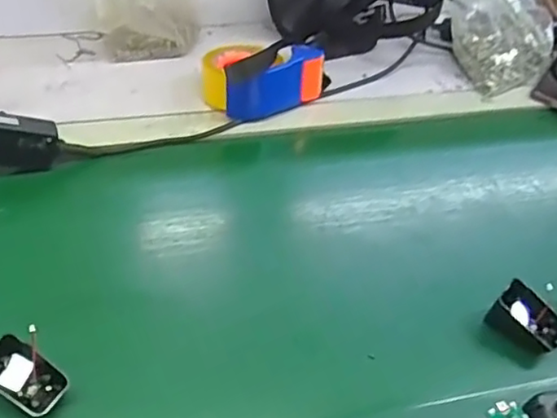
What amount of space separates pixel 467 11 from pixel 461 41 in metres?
0.04

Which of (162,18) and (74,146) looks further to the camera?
(162,18)

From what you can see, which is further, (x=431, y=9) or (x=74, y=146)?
(x=431, y=9)

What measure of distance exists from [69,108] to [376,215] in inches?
16.86

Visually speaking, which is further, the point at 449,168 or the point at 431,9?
the point at 431,9

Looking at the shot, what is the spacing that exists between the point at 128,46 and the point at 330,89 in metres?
0.29

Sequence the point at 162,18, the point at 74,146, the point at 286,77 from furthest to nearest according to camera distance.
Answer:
the point at 162,18 → the point at 286,77 → the point at 74,146

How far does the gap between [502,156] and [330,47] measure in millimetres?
305

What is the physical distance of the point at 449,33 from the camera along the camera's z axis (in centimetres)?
104.0

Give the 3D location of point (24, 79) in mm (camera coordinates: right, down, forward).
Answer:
(-346, -176, 833)

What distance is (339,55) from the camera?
977 millimetres

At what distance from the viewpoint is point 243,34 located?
1009 mm

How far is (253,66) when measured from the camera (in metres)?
0.79

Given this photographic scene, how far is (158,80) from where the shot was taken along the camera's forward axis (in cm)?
88.3

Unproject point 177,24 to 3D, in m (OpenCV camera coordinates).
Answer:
(-0.150, -0.268, 0.923)

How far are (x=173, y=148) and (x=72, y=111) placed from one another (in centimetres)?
15.9

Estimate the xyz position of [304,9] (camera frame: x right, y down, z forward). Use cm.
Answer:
(3.6, -30.2, 98.6)

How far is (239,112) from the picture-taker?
0.83 m

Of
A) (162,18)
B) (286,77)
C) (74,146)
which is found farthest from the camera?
(162,18)

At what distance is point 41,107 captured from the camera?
32.01 inches

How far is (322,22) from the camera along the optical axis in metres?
1.00

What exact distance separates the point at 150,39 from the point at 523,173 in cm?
53.9

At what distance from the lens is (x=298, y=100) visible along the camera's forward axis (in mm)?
840
